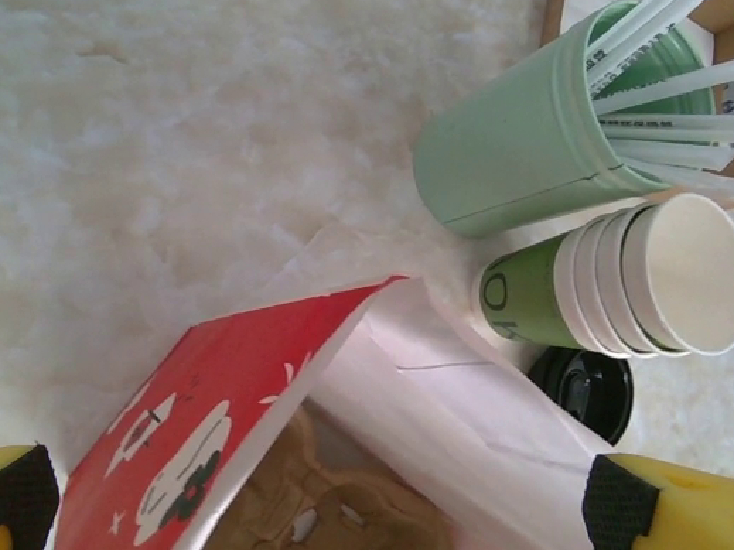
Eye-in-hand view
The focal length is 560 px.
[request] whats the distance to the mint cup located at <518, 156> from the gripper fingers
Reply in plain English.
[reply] Measured at the fingertips, my distance to the mint cup located at <518, 156> is 28.1 cm.
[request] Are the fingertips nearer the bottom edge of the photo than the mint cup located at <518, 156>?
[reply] Yes.
